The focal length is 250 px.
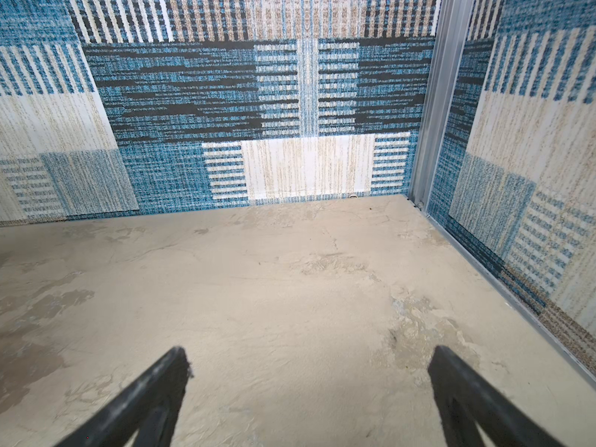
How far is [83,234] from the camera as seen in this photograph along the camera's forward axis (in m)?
0.421

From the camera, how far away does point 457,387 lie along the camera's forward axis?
3.02 inches

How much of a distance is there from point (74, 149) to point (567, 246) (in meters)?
0.721

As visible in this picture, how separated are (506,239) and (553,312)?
9.6cm

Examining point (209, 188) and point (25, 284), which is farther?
point (209, 188)

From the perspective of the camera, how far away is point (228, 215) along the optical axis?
45.2 cm

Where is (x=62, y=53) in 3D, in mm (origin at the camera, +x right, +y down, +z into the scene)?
(-350, -238, 387)

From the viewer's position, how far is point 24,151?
0.445 m

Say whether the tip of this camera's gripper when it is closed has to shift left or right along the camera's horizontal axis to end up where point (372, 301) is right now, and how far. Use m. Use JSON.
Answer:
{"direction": "right", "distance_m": 0.080}

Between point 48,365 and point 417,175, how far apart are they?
1.909 ft

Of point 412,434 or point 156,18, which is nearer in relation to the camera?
point 412,434

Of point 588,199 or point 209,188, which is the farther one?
point 209,188

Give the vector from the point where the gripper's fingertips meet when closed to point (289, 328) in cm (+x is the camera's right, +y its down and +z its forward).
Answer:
(-1.1, 4.9, 16.1)

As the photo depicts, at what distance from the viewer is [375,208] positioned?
17.74 inches

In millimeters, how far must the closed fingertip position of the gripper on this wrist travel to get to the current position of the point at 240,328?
182

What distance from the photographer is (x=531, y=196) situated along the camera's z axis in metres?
0.296

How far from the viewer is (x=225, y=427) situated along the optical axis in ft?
0.624

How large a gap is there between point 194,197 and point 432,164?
1.548ft

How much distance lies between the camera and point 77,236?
1.375 feet

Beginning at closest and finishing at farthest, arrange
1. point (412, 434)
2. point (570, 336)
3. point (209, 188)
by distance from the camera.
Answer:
point (412, 434) < point (570, 336) < point (209, 188)

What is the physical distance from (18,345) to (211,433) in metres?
0.223

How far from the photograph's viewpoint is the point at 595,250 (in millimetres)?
236

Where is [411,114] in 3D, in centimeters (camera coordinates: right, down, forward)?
(21.5, -19.2, 46.2)

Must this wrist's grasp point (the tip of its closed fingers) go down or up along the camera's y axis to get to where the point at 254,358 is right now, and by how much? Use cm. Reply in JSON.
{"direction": "down", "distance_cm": 6.5}

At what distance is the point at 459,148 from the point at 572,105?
0.169 meters

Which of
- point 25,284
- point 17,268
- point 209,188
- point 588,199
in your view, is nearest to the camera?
point 588,199

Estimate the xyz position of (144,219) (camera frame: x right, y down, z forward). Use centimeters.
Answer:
(-26.6, -0.6, 45.1)
